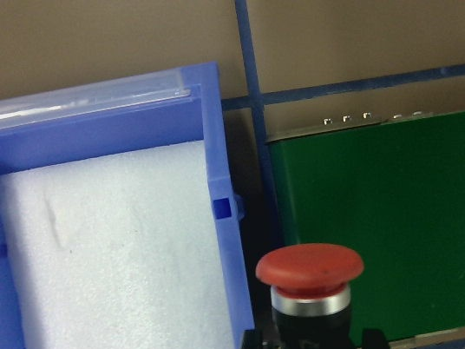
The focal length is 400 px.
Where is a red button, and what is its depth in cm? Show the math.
Pixel: (309, 269)
Opposite edges: (256, 270), (363, 270)
Apparent size = 363 - 256 = 107 px
Actual size ≈ 4.3 cm
Distance = focal length × actual size / apparent size = 400 × 4.3 / 107 = 16.1 cm
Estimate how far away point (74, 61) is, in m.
0.327
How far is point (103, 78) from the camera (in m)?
0.329
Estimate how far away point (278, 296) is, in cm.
15.3
